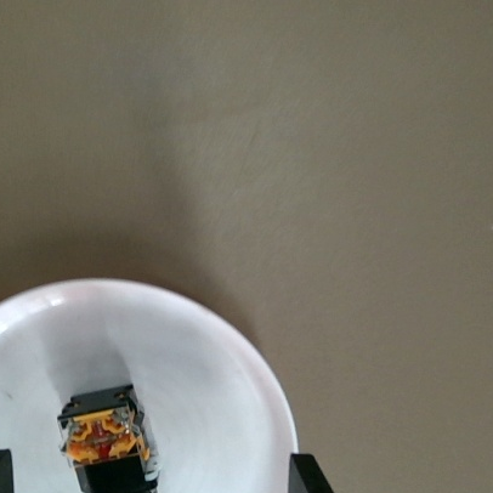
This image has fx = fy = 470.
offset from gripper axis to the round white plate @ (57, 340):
49 millimetres to the left and 31 millimetres up.
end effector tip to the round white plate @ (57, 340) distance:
85 millimetres.
